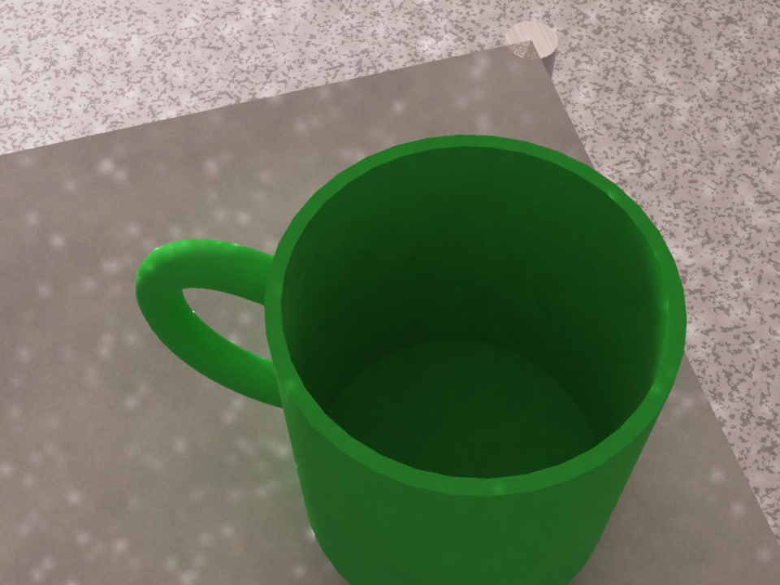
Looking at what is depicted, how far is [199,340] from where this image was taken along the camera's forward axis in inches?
9.41

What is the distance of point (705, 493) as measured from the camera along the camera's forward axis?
9.99 inches

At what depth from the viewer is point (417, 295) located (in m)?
0.251

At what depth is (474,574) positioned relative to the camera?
20.4 centimetres

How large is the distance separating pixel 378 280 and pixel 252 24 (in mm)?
1067

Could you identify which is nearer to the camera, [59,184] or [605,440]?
[605,440]

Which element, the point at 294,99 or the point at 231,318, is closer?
the point at 231,318

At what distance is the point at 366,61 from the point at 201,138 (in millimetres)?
924

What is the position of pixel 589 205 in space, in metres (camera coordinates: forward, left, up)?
(0.206, -0.039, 0.017)

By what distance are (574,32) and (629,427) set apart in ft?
3.675

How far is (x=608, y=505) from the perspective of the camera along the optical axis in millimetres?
204

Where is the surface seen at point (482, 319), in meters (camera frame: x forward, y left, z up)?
(0.262, -0.023, -0.007)

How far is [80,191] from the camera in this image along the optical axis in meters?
0.305

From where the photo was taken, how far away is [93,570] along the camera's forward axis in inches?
9.68

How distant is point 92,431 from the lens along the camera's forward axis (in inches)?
10.42

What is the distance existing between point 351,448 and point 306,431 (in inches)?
0.49

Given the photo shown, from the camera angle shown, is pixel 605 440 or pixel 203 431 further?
pixel 203 431
